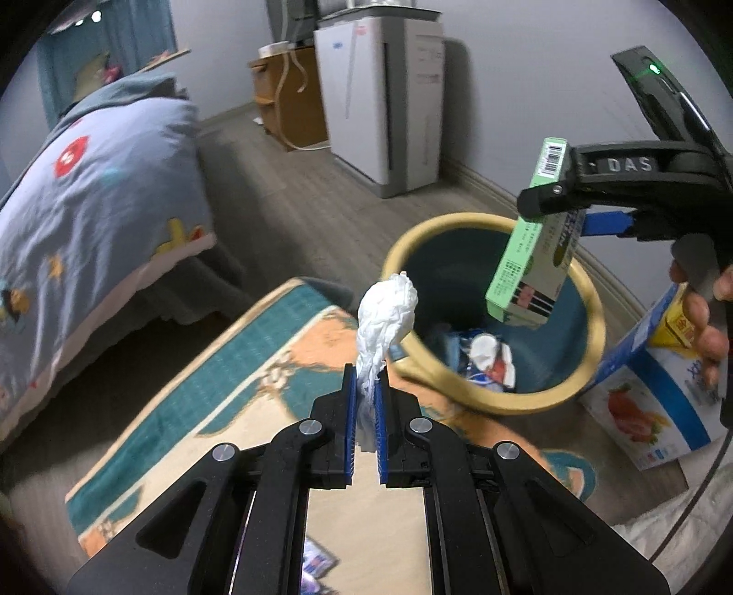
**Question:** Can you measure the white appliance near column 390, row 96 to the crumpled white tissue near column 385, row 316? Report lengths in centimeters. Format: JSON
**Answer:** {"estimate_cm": 71.5}

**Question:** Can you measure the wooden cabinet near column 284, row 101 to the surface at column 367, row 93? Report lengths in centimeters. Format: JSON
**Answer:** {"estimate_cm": 59.5}

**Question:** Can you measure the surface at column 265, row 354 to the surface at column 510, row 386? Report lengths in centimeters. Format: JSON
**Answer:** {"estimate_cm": 34.5}

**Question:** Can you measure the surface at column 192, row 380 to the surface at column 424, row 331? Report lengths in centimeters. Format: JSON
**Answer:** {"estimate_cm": 35.2}

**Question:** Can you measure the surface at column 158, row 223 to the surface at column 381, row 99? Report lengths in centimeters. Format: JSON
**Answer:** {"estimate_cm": 61.0}

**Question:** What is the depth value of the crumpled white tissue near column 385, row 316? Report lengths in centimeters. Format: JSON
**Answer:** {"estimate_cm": 11.5}

